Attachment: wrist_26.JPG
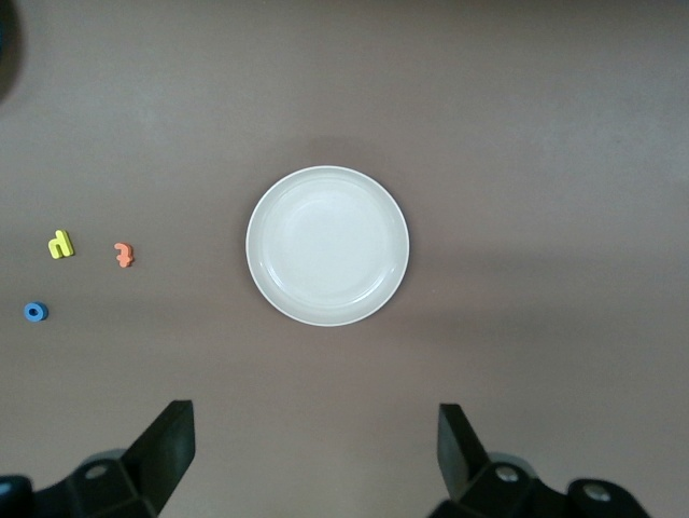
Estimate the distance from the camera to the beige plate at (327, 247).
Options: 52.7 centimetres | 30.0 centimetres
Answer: 52.7 centimetres
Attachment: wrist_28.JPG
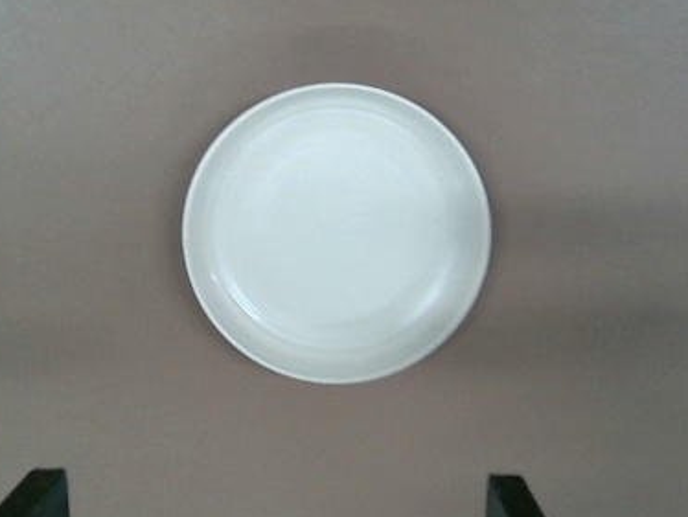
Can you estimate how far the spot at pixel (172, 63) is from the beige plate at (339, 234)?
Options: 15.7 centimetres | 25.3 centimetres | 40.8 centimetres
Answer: 15.7 centimetres
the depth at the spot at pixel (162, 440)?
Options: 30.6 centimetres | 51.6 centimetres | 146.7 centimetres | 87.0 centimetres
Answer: 51.6 centimetres
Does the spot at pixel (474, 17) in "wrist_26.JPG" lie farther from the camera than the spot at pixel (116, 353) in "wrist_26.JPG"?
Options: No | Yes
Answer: No
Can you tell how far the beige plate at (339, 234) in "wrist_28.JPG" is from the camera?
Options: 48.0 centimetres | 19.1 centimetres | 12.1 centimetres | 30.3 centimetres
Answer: 48.0 centimetres
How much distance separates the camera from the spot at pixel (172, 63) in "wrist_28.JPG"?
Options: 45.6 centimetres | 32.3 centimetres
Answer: 45.6 centimetres
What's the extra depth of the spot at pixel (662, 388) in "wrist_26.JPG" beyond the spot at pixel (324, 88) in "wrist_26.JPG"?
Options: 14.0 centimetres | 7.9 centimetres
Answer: 7.9 centimetres
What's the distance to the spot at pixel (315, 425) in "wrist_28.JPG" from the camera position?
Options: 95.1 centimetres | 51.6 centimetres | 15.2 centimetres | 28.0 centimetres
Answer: 51.6 centimetres
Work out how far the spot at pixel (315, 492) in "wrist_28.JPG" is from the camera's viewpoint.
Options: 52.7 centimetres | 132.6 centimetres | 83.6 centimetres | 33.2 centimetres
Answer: 52.7 centimetres
